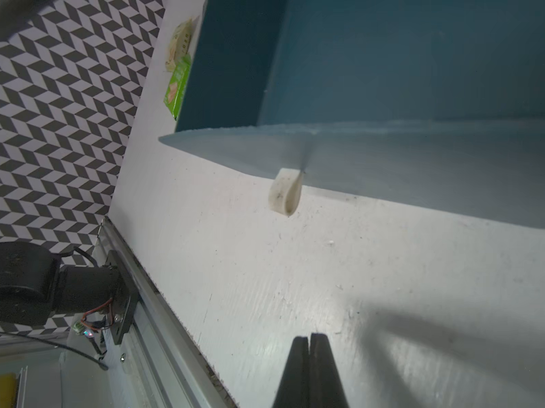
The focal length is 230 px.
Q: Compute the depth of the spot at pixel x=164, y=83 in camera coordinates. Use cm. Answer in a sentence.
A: The spot at pixel x=164, y=83 sits 45.5 centimeters from the camera.
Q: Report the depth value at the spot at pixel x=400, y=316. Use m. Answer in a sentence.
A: Along the camera's viewing axis, the spot at pixel x=400, y=316 is 0.089 meters out.
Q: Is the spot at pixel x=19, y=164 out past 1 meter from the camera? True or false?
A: false
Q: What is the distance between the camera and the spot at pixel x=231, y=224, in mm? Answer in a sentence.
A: In this image, the depth of the spot at pixel x=231, y=224 is roughly 184 millimeters.
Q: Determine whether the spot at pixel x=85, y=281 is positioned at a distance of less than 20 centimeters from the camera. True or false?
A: false
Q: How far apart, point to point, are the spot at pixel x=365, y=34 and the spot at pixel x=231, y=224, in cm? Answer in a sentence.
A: The 3D distance between the spot at pixel x=365, y=34 and the spot at pixel x=231, y=224 comes to 14.4 centimeters.
